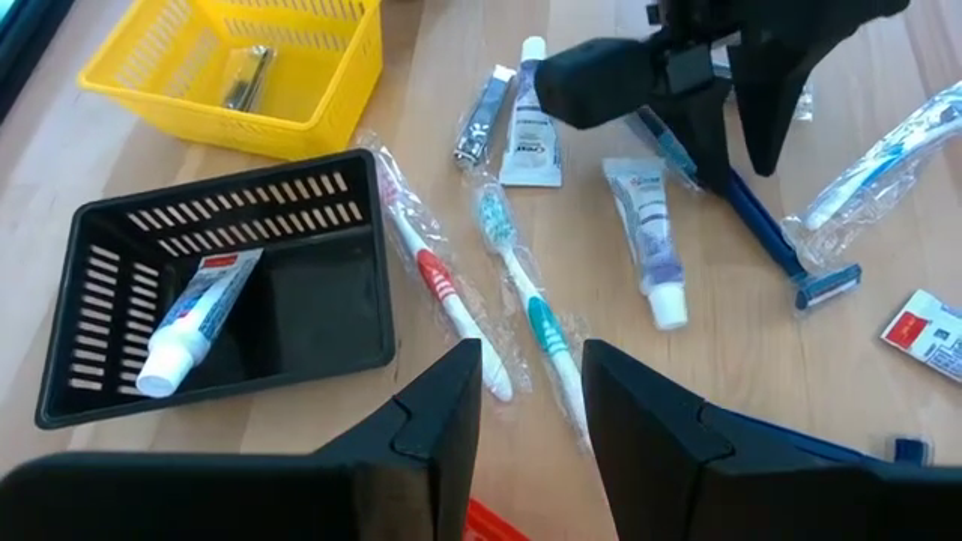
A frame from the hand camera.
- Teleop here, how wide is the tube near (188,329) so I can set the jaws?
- about 2.6 centimetres
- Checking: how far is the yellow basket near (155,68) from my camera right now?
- about 30.7 centimetres
